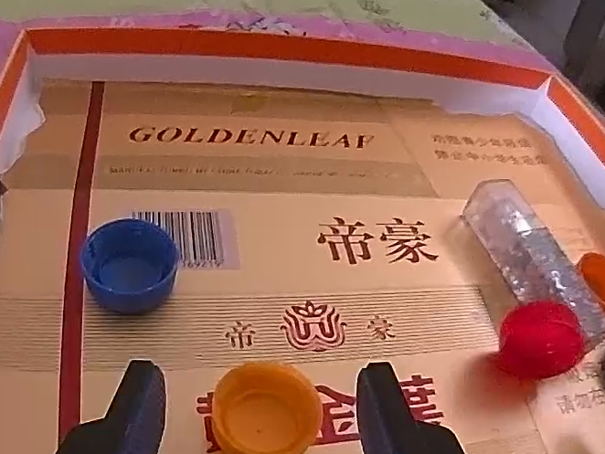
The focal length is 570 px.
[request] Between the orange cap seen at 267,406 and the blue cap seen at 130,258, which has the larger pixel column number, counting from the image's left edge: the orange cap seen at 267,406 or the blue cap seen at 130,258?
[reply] the orange cap
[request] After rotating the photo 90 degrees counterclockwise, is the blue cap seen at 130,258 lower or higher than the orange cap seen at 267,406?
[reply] lower
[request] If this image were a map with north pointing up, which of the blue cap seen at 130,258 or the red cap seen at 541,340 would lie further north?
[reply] the blue cap
